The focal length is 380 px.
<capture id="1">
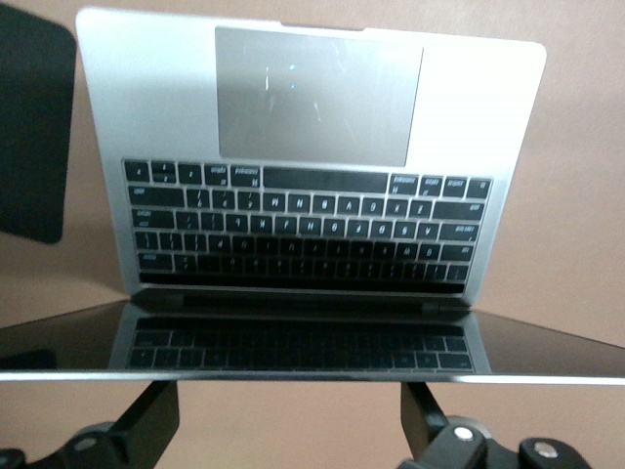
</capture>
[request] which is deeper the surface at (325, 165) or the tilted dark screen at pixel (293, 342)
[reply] The surface at (325, 165) is deeper.
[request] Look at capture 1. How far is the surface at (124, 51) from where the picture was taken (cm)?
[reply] Looks like 24.0 centimeters.
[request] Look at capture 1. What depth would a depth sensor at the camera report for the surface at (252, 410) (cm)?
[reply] Looks like 38.6 centimeters.
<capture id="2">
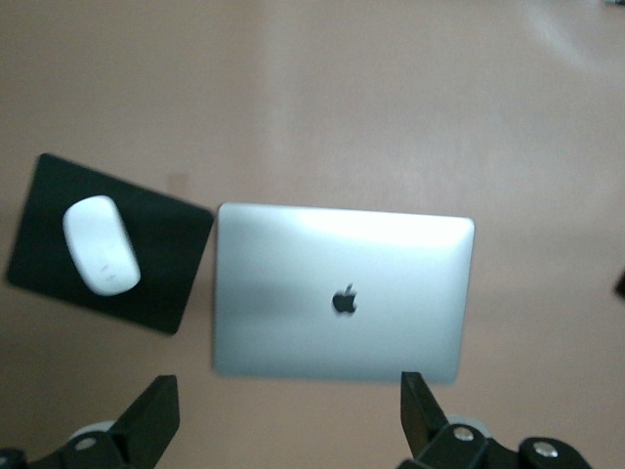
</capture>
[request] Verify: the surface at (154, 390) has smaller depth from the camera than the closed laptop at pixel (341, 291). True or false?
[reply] True.
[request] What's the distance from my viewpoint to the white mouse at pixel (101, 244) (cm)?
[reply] The depth is 41.8 centimeters.
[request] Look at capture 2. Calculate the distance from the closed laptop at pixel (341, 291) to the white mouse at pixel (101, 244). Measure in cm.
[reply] Close to 27.9 centimeters.
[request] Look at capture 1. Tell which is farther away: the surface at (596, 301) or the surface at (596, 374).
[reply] The surface at (596, 301).
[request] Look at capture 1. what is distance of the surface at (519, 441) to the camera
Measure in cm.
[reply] Depth: 42.3 centimeters.
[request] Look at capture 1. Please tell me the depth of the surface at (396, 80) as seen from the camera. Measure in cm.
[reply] Looks like 25.6 centimeters.
